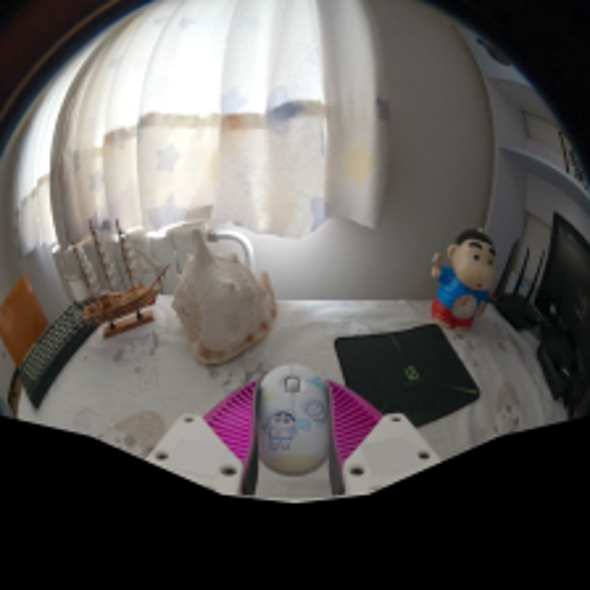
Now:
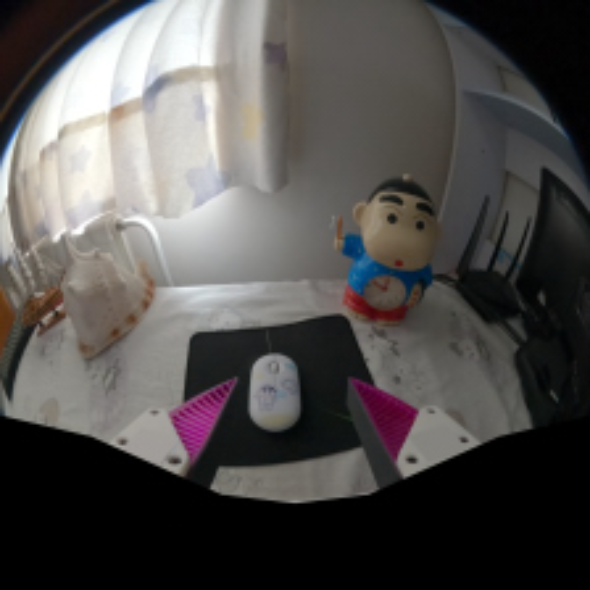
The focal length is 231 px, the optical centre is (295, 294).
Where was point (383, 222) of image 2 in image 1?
[470, 259]
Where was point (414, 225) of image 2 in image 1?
[487, 262]
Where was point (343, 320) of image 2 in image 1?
[436, 327]
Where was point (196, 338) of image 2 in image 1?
[338, 342]
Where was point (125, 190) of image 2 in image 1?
[230, 203]
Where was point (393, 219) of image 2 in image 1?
[477, 258]
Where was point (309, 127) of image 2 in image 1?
[395, 175]
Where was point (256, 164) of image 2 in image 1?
[360, 202]
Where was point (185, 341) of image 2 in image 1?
[329, 344]
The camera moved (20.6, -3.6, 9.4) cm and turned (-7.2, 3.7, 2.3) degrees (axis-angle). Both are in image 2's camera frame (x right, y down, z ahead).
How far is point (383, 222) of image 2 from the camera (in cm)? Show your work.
In image 1: (470, 259)
Lens distortion: too large to triangulate
Depth by eye ≈ 25.8 cm
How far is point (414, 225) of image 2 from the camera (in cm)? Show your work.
In image 1: (487, 262)
Lens distortion: too large to triangulate
Depth by eye ≈ 24.2 cm
